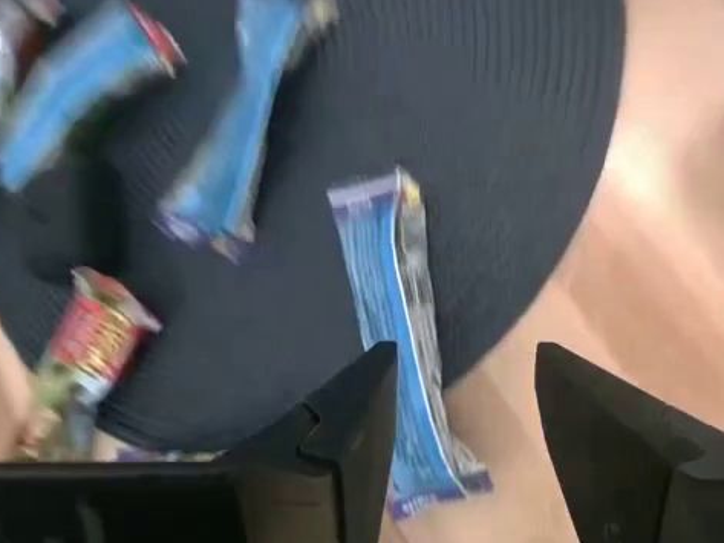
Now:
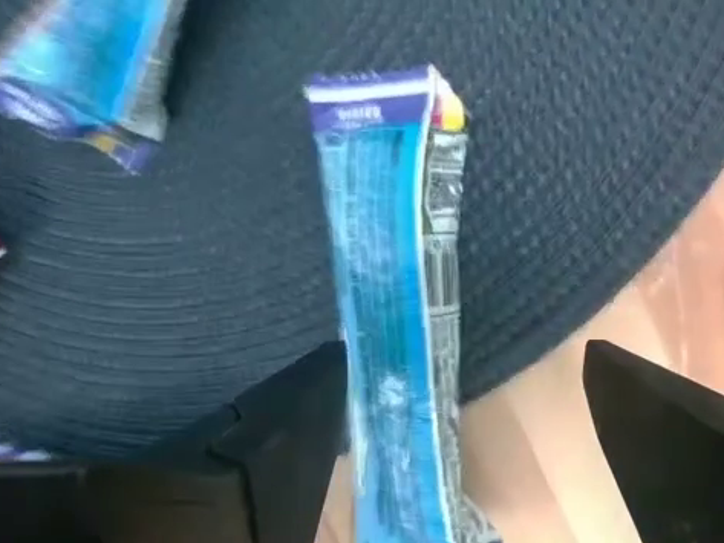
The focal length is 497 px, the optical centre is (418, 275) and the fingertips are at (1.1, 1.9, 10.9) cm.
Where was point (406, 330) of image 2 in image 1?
[397, 329]
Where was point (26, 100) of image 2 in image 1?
[182, 225]
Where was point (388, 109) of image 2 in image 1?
[373, 196]
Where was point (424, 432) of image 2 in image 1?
[418, 380]
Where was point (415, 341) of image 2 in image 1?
[403, 336]
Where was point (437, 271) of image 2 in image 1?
[413, 287]
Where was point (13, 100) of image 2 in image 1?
[175, 226]
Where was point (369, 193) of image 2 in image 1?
[366, 250]
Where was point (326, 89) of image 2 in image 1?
[338, 191]
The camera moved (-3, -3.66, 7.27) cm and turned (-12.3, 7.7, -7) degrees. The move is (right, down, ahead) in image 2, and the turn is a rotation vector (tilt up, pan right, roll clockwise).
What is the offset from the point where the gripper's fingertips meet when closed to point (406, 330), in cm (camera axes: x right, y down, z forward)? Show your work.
Match in image 1: (397, 329)
Lens distortion: small
Corrected for the turn = (397, 329) rotated by (12.3, -7.7, 7) degrees = (329, 215)
Disparity in y = 215 − 330 = -115 px
Pixels from centre = 215 − 275 = -60 px
Depth = (focal length × move down − pixels from centre × move ahead) / disparity = (497 × (-3.66) − (-60) × 7.27) / (-115) = (-1819.02 − (-436.2)) / (-115) = -1382.82 / (-115) = 12.0 cm
Right of the camera = (x − centre x) × depth / focal length = (406 − 418) × 12.0 / 497 = -0.3 cm
Down from the camera = (y − centre y) × depth / focal length = (330 − 275) × 12.0 / 497 = 1.3 cm
Offset = (right, down, depth) − fingertips = (-0.3, 1.3, 12.0) − (1.1, 1.9, 10.9) = (-1.4, -0.6, 1.1) cm
Between the fingers? maybe
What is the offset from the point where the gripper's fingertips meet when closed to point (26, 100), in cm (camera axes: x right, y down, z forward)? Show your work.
Match in image 1: (182, 225)
Lens distortion: small
Corrected for the turn = (182, 225) rotated by (12.3, -7.7, 7) degrees = (94, 67)
Disparity in x = 94 − 26 = 68 px
Pixels from centre = 94 − 418 = -324 px
Depth = (focal length × move right − pixels from centre × move ahead) / disparity = (497 × (-3) − (-324) × 7.27) / 68 = (-1491 − (-2355.48)) / 68 = 864.48 / 68 = 12.7 cm
Right of the camera = (x − centre x) × depth / focal length = (26 − 418) × 12.7 / 497 = -10.0 cm
Down from the camera = (y − centre y) × depth / focal length = (100 − 275) × 12.7 / 497 = -4.5 cm
Offset = (right, down, depth) − fingertips = (-10.0, -4.5, 12.7) − (1.1, 1.9, 10.9) = (-11.1, -6.4, 1.8) cm
Between the fingers? no
